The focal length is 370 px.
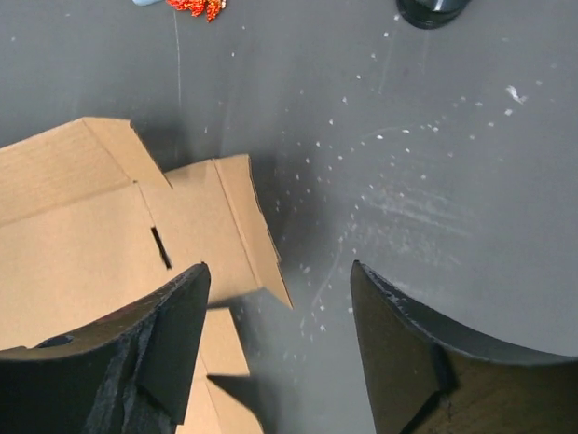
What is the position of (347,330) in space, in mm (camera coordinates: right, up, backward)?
(39, -76, -244)

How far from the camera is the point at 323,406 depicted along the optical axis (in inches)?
9.98

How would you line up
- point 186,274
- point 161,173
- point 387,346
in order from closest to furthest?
point 387,346, point 186,274, point 161,173

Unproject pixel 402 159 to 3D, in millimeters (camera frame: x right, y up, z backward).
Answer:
(69, 35, -224)

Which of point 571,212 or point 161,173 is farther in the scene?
point 571,212

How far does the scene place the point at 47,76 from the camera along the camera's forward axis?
228 millimetres

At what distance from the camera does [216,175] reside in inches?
8.96

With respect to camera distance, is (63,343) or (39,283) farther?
(39,283)

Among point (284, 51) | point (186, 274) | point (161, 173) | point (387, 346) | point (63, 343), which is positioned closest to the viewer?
point (63, 343)

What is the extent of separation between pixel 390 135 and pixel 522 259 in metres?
0.12

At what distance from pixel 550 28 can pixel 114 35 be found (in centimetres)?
25.7

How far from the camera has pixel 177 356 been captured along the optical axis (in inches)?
4.21

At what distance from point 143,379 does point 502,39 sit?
0.807ft

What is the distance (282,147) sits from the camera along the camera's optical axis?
227 millimetres

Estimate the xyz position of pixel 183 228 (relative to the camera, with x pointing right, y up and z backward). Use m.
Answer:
(-0.068, -0.007, -0.234)

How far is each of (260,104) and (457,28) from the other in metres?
0.12

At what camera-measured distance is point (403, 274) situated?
0.24 metres

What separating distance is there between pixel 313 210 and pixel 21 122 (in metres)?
0.20

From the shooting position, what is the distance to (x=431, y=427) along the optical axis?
0.07 meters

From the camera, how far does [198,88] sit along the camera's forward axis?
0.22 m

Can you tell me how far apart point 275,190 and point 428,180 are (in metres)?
0.10

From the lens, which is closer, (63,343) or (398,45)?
(63,343)

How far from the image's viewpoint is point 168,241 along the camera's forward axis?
236 millimetres
